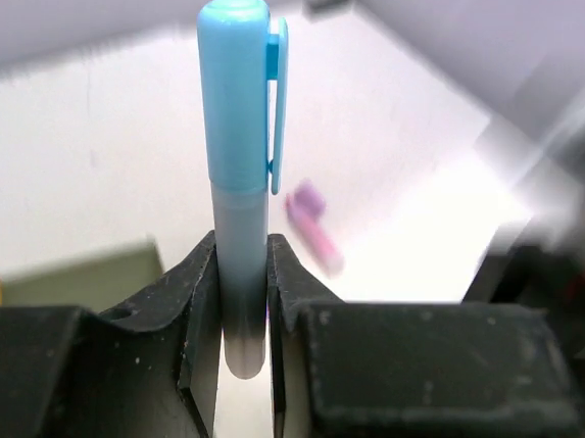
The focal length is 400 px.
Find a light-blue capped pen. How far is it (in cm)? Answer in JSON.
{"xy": [239, 101], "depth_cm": 8.5}
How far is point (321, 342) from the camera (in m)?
0.037
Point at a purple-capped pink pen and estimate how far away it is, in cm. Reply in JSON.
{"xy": [310, 224], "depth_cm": 46.1}
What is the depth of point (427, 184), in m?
0.534
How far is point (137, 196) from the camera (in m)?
0.441
